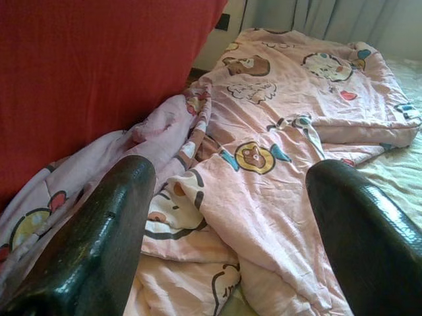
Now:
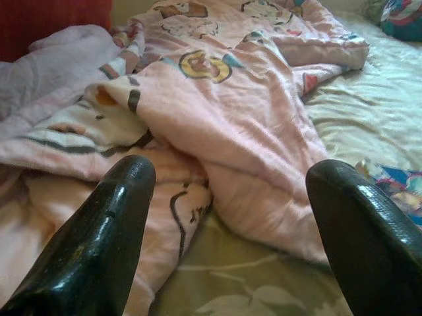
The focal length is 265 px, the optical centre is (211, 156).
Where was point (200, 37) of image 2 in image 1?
[258, 103]
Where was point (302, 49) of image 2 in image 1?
[346, 130]
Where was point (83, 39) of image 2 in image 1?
[167, 128]
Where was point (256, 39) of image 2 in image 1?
[303, 127]
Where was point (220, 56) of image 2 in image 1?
[268, 147]
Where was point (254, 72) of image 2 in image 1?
[294, 165]
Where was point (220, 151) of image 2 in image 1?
[251, 251]
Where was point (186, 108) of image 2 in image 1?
[233, 210]
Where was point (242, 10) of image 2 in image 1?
[303, 63]
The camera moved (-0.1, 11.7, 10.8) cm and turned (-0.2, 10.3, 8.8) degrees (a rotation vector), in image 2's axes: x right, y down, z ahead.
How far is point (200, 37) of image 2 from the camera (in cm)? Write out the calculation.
Same point in image 1: (258, 103)
Lens distortion: small
Without the rotation = (258, 103) rotated by (0.2, -10.3, -8.8) degrees = (201, 100)
Shift in y = 100 - 37 = 63 px
Pixels from centre = 100 - 156 = -56 px
Depth = (focal length * move down - pixels from centre * move ahead) / shift = (265 * 11.7 - (-56) * 10.8) / 63 = (3100.5 - (-604.8)) / 63 = 3705.3 / 63 = 58.8 cm
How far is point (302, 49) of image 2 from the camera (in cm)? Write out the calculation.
Same point in image 1: (346, 130)
Lens distortion: small
Without the rotation = (346, 130) rotated by (0.2, -10.3, -8.8) degrees = (286, 115)
Shift in y = 115 - 49 = 66 px
Pixels from centre = 115 - 156 = -41 px
Depth = (focal length * move down - pixels from centre * move ahead) / shift = (265 * 11.7 - (-41) * 10.8) / 66 = (3100.5 - (-442.8)) / 66 = 3543.3 / 66 = 53.7 cm
